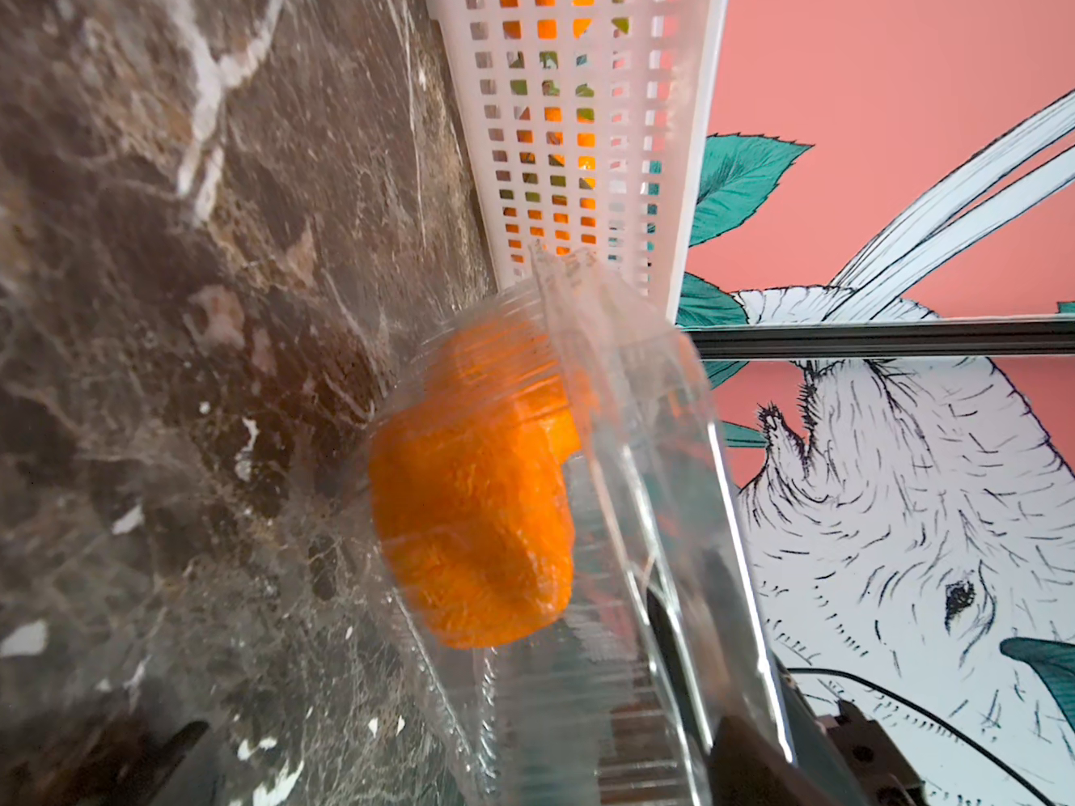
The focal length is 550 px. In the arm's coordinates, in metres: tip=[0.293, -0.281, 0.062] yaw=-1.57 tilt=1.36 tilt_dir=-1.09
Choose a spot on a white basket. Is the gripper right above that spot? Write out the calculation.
White basket: pixel (582, 53)
Spot straight below the gripper: (213, 714)
Error right in the picture ~ 0.118 m
Error up in the picture ~ 0.187 m
Picture right, in the arm's axes = (cos(yaw), sin(yaw)) = (cos(-1.57), sin(-1.57)) = (0.001, -1.000)
Picture up, in the arm's axes = (-sin(yaw), cos(yaw)) = (1.000, 0.001)
Move = error right * picture right + error up * picture up = 0.118 * (0.001, -1.000) + 0.187 * (1.000, 0.001) = (0.187, -0.118) m
Target = tip + move = (0.293, -0.281) + (0.187, -0.118) = (0.480, -0.399) m
Length of the move = sqrt(0.187**2 + (-0.118)**2) = 0.221 m
Lined up (within 0.02 m)? 0.221 >= 0.02, so no
